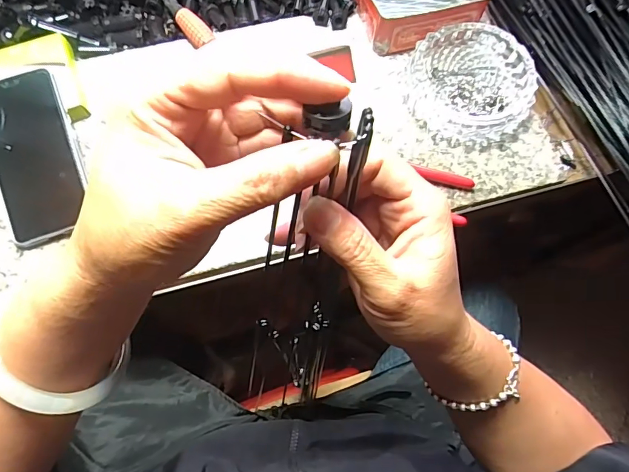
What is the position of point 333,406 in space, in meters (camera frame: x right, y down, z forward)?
(0.022, 0.195, 0.492)

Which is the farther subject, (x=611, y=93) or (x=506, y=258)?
(x=506, y=258)

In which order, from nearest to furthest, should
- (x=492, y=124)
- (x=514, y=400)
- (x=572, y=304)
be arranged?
(x=514, y=400)
(x=492, y=124)
(x=572, y=304)

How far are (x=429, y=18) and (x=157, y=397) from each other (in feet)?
1.63

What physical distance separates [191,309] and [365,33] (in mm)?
665

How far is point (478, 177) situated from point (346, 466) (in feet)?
0.96

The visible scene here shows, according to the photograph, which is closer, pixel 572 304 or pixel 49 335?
pixel 49 335

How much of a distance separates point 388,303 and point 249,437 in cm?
26.8

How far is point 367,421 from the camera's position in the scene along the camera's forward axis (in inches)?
17.66

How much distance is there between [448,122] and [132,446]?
46.7 centimetres

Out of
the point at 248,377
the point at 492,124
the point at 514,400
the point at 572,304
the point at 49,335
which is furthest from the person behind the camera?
the point at 572,304

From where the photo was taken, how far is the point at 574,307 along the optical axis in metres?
1.07

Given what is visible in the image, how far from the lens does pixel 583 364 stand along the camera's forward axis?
1100 millimetres

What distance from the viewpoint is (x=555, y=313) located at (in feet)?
3.65

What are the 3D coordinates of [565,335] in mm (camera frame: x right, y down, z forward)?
(648, 257, 1109)

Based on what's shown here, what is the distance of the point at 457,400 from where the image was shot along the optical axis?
0.27m

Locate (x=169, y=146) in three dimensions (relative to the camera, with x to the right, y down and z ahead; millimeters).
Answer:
(-52, -32, 154)

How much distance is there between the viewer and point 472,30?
0.44m

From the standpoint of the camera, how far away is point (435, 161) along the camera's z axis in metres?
0.42

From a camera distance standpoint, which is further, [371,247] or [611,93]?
[611,93]

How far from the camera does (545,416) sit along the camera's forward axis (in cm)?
26.2

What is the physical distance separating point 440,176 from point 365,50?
6.62 inches

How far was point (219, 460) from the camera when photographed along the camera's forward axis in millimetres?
334
